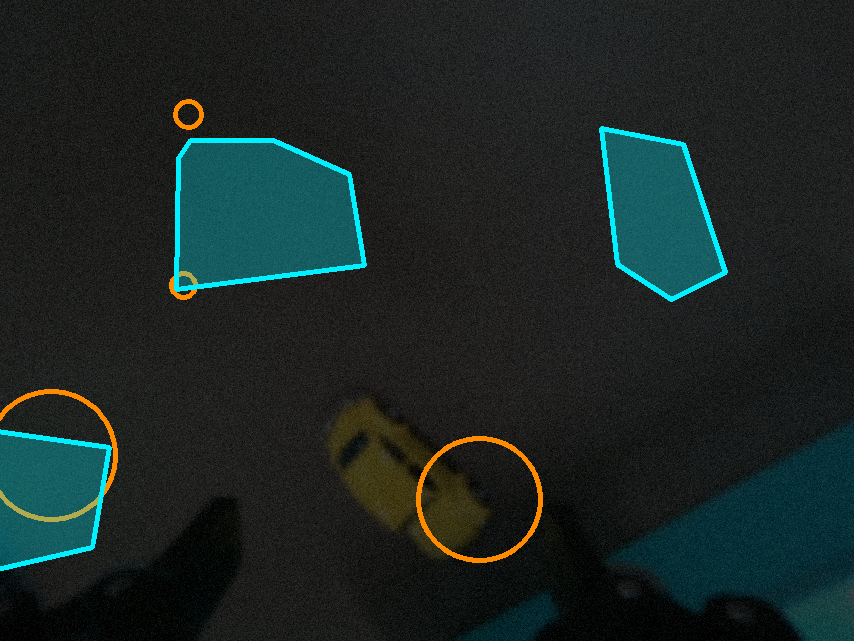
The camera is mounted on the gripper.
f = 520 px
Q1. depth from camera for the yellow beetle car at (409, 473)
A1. about 28.0 centimetres

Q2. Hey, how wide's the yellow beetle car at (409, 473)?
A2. about 5.0 centimetres

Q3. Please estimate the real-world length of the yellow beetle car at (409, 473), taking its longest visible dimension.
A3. about 11.0 centimetres

